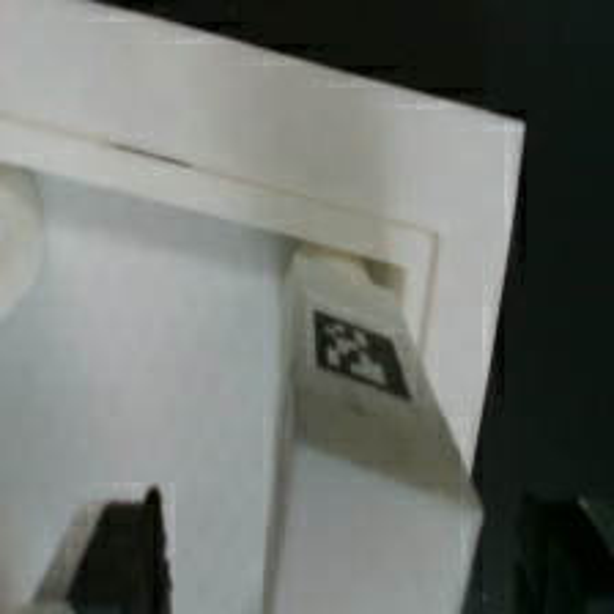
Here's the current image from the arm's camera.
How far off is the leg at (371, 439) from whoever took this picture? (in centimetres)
The leg at (371, 439) appears at a camera distance of 7.2 cm.

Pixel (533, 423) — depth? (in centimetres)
Pixel (533, 423) has a depth from the camera of 16.7 cm.

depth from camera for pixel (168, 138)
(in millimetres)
In camera coordinates, pixel (168, 138) has a depth of 120 mm.

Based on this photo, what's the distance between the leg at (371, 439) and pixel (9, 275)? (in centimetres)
Between the leg at (371, 439) and pixel (9, 275), the distance is 12.2 cm.

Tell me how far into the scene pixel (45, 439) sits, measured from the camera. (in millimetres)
In this image, the depth of pixel (45, 439) is roughly 160 mm.

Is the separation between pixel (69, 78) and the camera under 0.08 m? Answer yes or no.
No

